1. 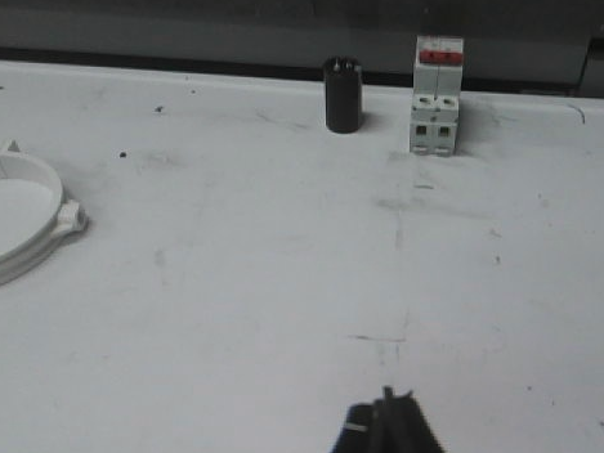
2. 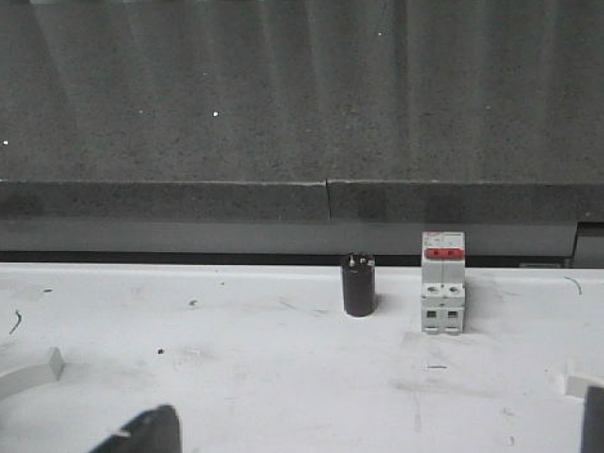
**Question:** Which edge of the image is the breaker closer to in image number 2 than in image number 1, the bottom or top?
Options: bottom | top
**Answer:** bottom

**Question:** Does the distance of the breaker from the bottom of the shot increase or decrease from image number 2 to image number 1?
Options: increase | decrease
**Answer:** increase

